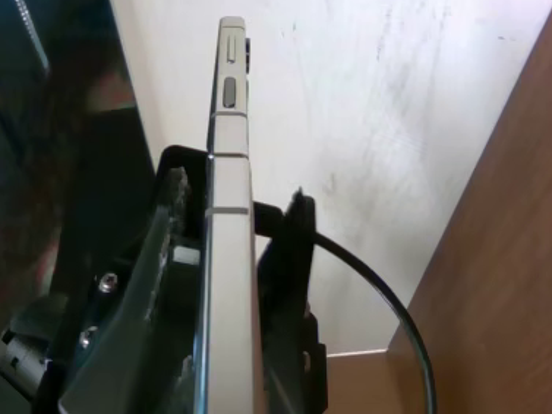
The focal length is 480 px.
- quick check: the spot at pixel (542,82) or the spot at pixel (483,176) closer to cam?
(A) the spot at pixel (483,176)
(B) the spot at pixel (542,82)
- B
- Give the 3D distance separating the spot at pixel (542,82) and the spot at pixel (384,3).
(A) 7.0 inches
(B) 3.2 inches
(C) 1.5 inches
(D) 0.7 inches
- A
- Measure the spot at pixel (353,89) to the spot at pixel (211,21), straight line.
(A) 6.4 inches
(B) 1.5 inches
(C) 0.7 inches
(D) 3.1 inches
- A
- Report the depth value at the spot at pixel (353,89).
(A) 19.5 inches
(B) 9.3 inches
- A
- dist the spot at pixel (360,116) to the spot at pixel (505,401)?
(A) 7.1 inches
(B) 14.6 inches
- B
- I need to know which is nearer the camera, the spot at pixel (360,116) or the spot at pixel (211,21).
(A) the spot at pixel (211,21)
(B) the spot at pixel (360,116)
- A
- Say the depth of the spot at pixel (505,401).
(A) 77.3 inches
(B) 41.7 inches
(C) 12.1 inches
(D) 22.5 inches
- D
